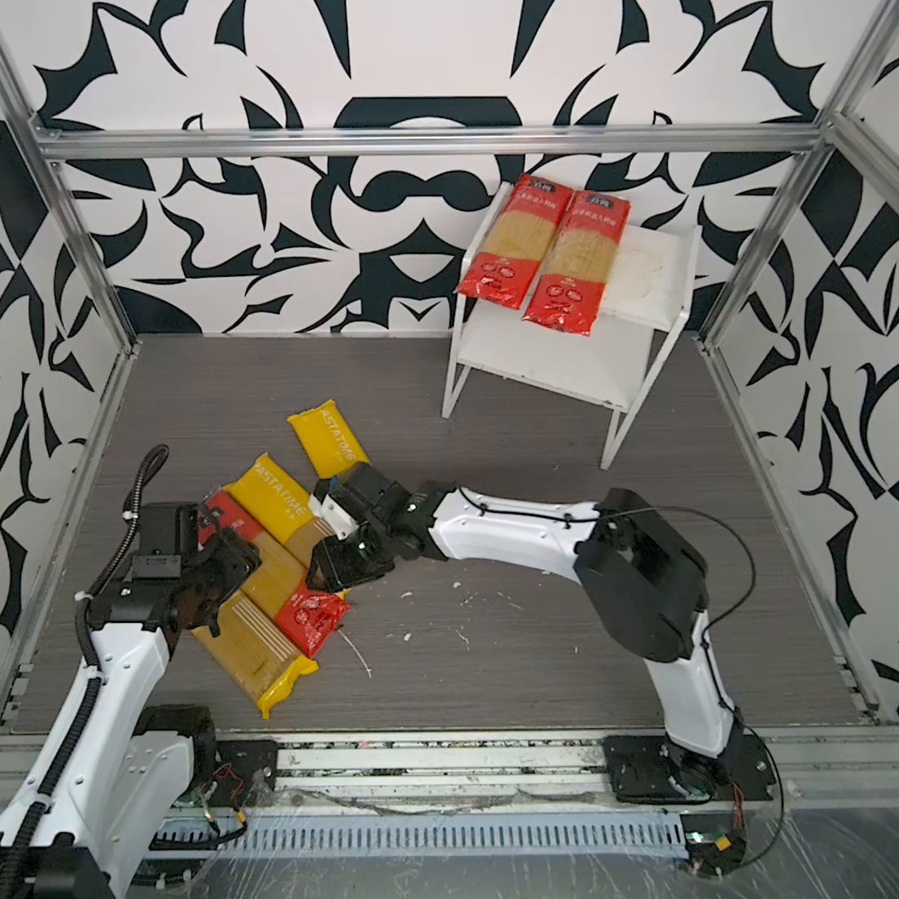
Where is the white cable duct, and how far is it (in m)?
(402, 835), 0.719 m
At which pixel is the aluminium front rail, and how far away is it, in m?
(862, 768), 0.769 m
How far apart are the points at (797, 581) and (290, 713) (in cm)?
76.4
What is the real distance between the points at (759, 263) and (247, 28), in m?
0.95
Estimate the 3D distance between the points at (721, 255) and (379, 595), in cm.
88.3
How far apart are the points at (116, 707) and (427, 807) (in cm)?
43.1
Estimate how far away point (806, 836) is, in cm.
71.4
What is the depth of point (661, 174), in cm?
103.1
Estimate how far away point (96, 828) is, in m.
0.45
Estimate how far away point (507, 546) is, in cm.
60.2
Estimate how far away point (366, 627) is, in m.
0.88
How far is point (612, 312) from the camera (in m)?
0.81
